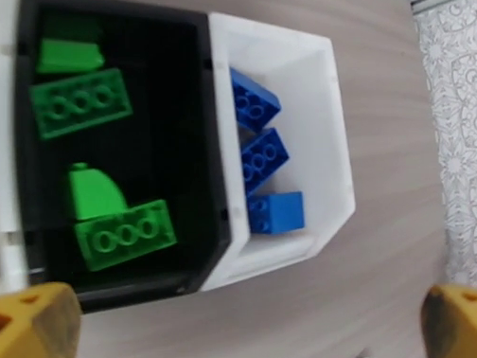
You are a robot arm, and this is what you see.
After exchanging the two side halves of this picture, would the left half contain the black open-top plastic bin at 159,152?
Answer:
no
If a crop box centered on the blue brick at 265,154 were slid until it was centered on the green lego at 117,238, would it slide left or right?
Answer:
left
If the camera were pointing due north, would the green lego at 117,238 be east or west of the blue brick at 265,154?
Answer:
west
